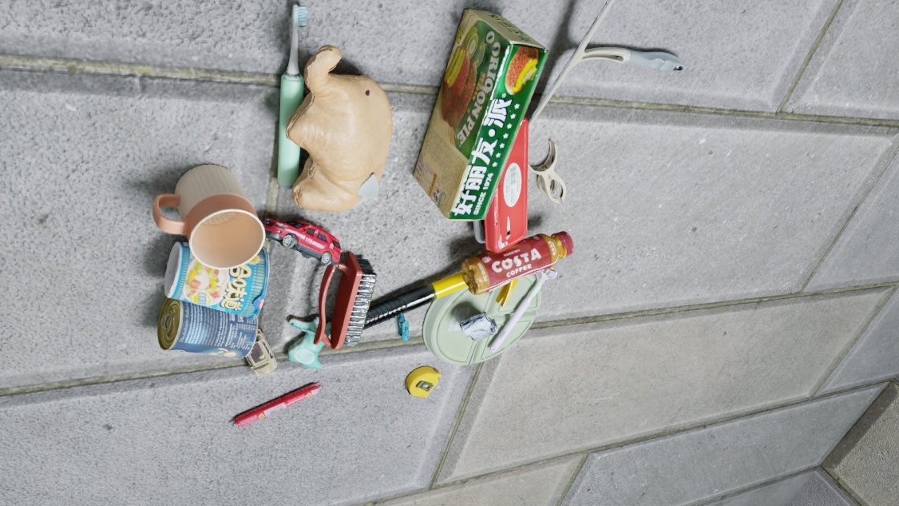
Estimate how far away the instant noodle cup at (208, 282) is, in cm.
92.4
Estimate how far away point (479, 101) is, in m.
0.898
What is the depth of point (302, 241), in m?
0.947
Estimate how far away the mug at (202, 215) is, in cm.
84.9
